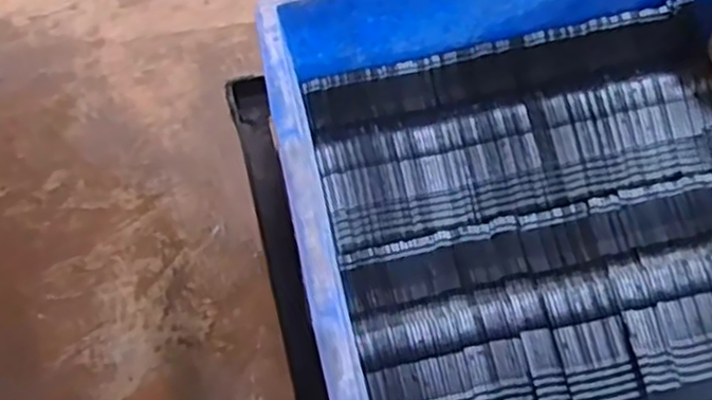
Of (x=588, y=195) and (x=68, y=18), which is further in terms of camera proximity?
(x=68, y=18)

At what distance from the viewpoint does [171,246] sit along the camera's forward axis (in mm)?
1281

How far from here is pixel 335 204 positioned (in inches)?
23.73

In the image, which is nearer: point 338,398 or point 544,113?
point 338,398

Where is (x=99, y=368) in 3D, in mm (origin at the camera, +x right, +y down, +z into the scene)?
(-410, 265, 1220)

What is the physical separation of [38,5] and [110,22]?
0.500 feet

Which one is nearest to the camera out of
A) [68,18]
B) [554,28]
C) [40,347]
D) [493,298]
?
[493,298]

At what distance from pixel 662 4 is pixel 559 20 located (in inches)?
3.63

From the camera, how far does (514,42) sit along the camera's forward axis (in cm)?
63.6

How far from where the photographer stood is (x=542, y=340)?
0.57 metres

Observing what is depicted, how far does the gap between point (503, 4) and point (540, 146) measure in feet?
0.39

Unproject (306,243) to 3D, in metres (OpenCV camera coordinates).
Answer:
(-0.031, 0.025, 0.465)

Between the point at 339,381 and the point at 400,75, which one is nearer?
the point at 339,381

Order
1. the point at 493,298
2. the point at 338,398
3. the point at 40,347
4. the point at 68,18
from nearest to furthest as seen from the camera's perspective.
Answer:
the point at 338,398, the point at 493,298, the point at 40,347, the point at 68,18

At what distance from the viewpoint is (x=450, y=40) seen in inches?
24.46

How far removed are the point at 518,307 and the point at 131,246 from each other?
867mm

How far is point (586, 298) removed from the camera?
22.52 inches

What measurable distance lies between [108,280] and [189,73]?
40.6 centimetres

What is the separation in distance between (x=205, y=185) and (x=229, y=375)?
12.20 inches

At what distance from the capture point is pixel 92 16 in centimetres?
142.1

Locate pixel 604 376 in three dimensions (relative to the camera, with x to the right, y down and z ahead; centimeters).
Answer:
(17.7, 12.3, 56.4)

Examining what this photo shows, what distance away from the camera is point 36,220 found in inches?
51.73

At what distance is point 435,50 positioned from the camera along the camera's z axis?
0.63m
